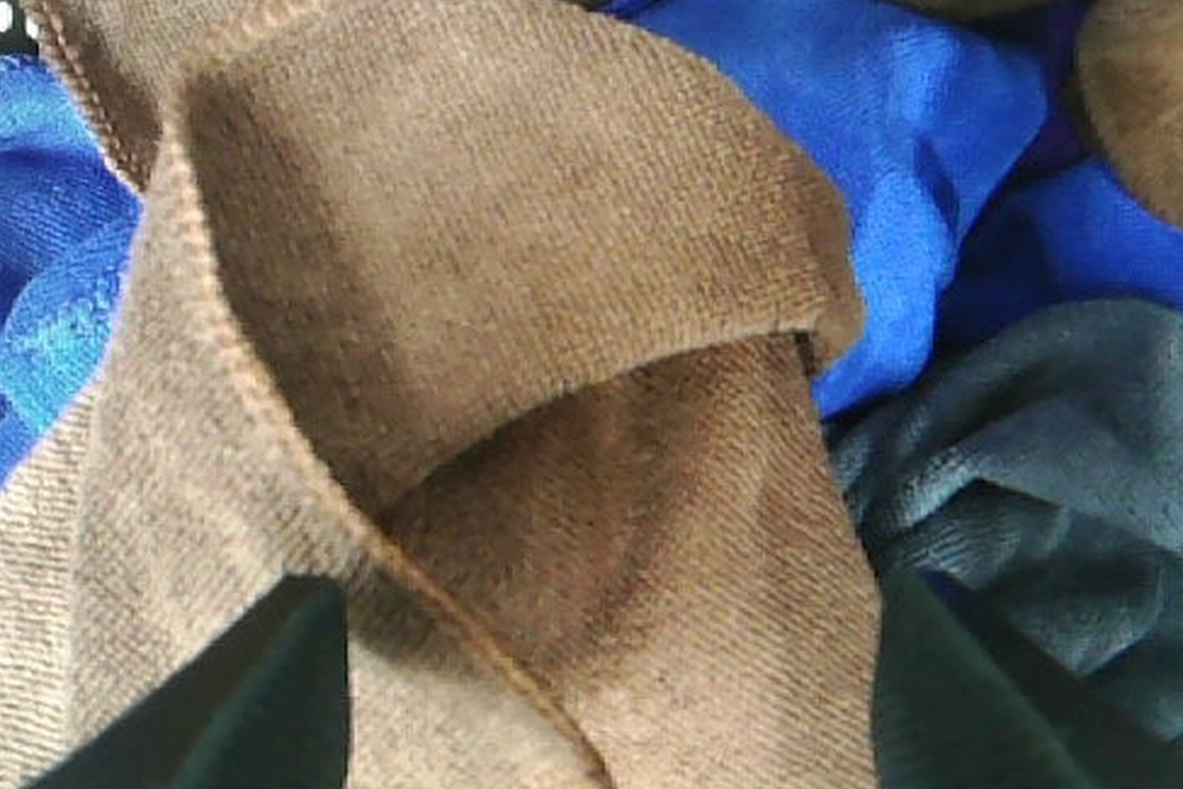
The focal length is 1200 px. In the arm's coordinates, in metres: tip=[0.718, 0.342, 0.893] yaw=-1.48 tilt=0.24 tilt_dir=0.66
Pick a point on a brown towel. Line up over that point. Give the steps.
Brown towel: pixel (494, 426)
Going straight down, the gripper lands at: (638, 546)
Gap right in the image ≈ -0.016 m
Gap up in the image ≈ 0.019 m
Image right, in the arm's axes = (cos(yaw), sin(yaw)) = (cos(-1.48), sin(-1.48)) = (0.091, -0.996)
Image up, in the arm's axes = (-sin(yaw), cos(yaw)) = (0.996, 0.091)
Move = gap right * image right + gap up * image up = -0.016 * (0.091, -0.996) + 0.019 * (0.996, 0.091) = (0.017, 0.018) m
Goal = tip + move = (0.718, 0.342) + (0.017, 0.018) = (0.735, 0.360) m
Length of the move = sqrt(0.017^2 + 0.018^2) = 0.025 m
Lined up to begin with (within 0.02 m)? 0.025 >= 0.02, so no
